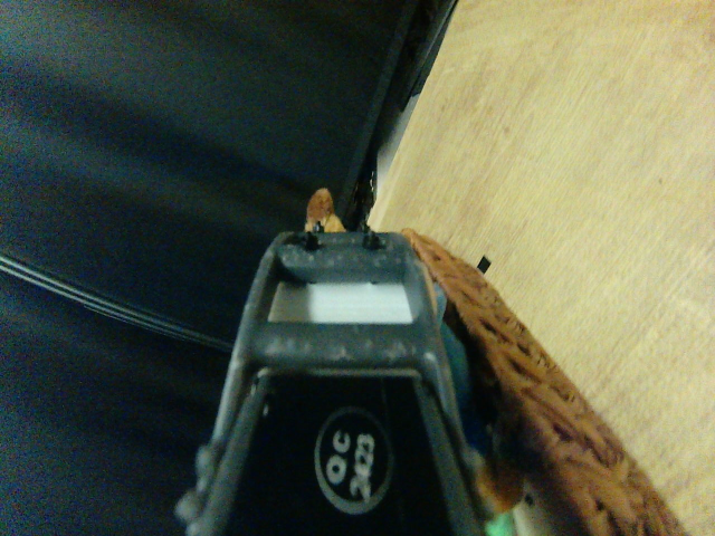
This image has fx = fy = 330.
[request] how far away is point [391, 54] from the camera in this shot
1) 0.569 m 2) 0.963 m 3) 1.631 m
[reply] 1
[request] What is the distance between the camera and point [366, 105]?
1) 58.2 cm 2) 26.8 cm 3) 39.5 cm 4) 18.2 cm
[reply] 1
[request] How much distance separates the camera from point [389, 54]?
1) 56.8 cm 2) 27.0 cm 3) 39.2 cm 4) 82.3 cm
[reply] 1
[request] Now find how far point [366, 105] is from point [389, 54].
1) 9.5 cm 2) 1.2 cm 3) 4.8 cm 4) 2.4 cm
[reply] 1
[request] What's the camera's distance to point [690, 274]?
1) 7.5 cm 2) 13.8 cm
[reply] 2
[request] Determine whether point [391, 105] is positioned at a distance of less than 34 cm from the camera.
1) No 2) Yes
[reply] 1
